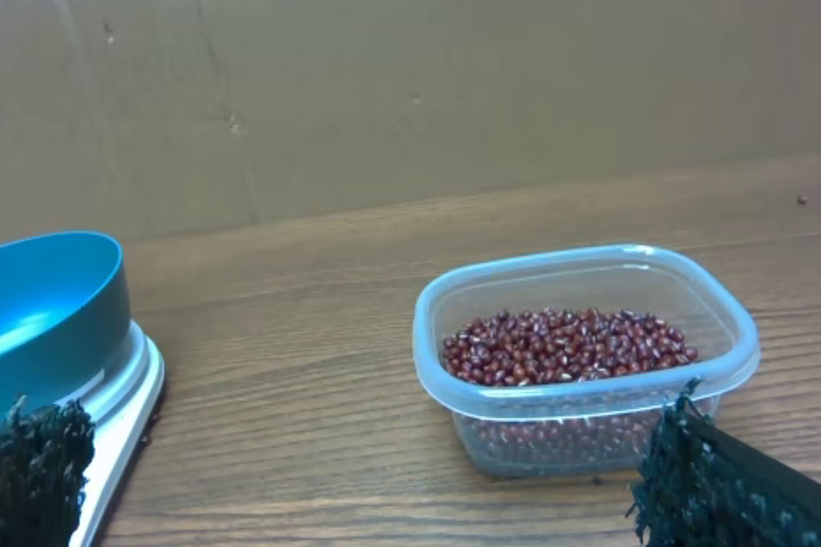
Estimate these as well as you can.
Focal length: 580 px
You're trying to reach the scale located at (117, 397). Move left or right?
Left!
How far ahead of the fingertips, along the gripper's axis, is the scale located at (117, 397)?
The scale located at (117, 397): 203 millimetres.
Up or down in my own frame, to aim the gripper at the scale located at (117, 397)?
Go down.
